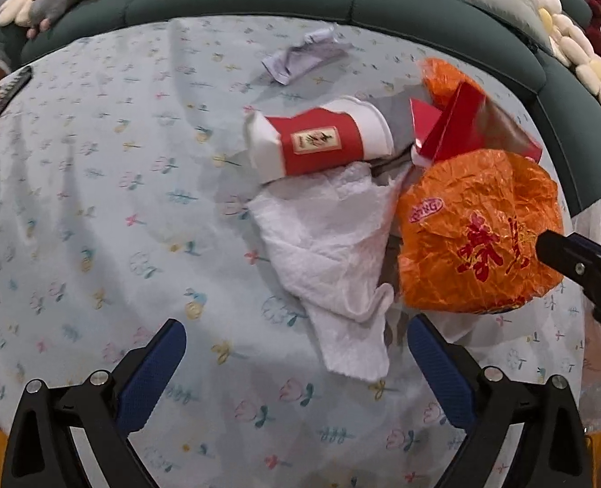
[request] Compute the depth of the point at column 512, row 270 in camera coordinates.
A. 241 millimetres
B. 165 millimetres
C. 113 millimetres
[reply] C. 113 millimetres
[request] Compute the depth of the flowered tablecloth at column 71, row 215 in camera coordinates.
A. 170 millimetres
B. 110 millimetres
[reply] A. 170 millimetres
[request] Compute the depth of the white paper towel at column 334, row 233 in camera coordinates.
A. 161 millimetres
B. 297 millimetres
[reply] A. 161 millimetres
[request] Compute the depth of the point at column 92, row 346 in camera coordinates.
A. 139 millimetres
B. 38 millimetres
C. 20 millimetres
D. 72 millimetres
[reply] A. 139 millimetres
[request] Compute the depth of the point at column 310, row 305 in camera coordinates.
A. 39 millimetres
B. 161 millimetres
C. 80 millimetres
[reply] B. 161 millimetres
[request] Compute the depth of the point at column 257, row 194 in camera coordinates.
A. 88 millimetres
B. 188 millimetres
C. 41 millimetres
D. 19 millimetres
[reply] B. 188 millimetres
